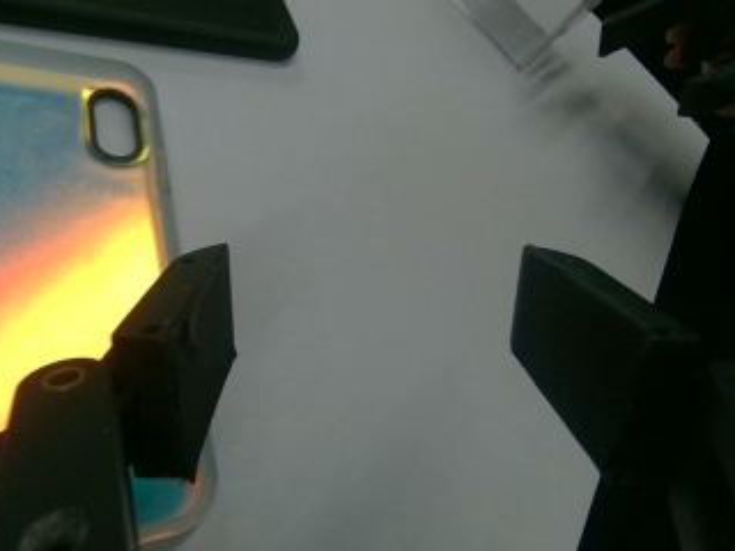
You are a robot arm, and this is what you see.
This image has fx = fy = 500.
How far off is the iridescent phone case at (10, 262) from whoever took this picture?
I'd say 5.0 in.
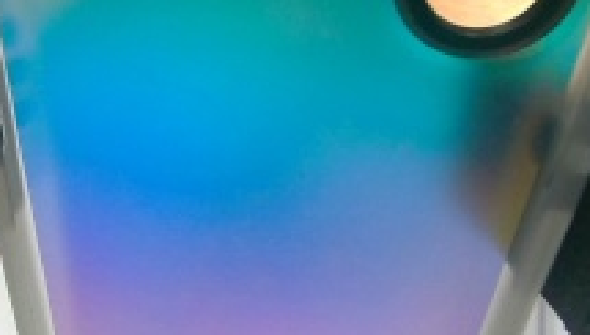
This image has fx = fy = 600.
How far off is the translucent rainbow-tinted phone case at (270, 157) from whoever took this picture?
I'd say 2.9 in.
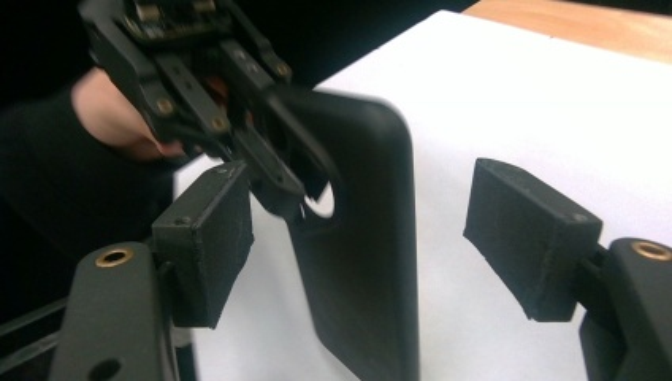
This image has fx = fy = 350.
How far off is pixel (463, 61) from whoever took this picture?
I'd say 17.1 in.
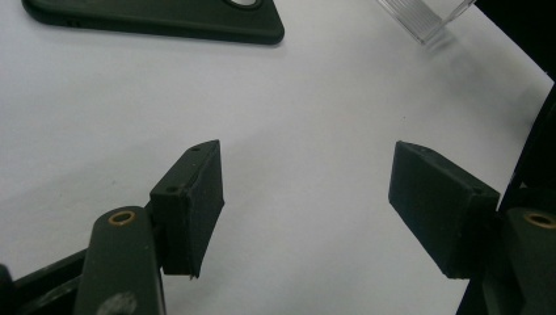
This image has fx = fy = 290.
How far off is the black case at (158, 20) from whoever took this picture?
I'd say 7.2 in.
